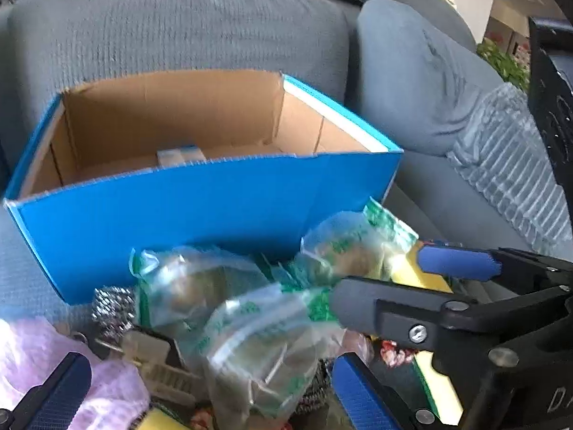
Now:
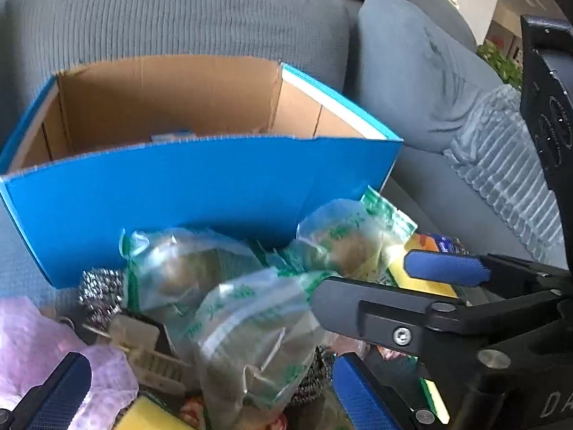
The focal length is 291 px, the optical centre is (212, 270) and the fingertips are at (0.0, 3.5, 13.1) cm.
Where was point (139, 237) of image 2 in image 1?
[148, 256]
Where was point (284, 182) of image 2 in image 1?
[287, 199]
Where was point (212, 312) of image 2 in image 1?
[219, 328]
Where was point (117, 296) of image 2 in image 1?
[129, 313]
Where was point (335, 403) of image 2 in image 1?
[339, 410]
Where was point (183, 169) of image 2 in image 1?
[188, 192]
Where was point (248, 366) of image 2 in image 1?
[253, 379]
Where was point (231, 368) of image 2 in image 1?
[238, 381]
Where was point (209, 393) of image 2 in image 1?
[218, 404]
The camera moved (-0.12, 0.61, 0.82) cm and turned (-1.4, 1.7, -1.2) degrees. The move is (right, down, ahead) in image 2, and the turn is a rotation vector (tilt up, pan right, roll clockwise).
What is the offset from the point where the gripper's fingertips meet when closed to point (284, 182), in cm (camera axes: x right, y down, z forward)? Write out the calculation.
In image 1: (287, 199)
Lens distortion: too large to triangulate
Depth by eye ≈ 19.6 cm
Right of the camera ≈ 5.1 cm
Down from the camera ≈ -6.3 cm
Offset = (right, down, depth) - fingertips = (5.1, -6.3, 19.6) - (0.0, 3.5, 13.1) = (5.1, -9.8, 6.5) cm
If I closed now, would that point be between the fingertips? no
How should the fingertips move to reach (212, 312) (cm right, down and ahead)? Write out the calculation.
In image 1: (219, 328)
Lens distortion: small
Without the rotation = (219, 328) rotated by (1.4, -1.7, 1.2) degrees = (209, 321)
Disparity in y = 321 - 312 = 9 px, too small to triangulate
Depth by eye ≈ 15.3 cm
Right of the camera = (x - centre x) · depth / focal length = (212 - 212) · 15.3 / 291 = 0.0 cm
Down from the camera = (y - centre y) · depth / focal length = (312 - 270) · 15.3 / 291 = 2.2 cm
Offset = (right, down, depth) - fingertips = (0.0, 2.2, 15.3) - (0.0, 3.5, 13.1) = (0.0, -1.3, 2.2) cm
If I closed now, would that point be between the fingertips? no
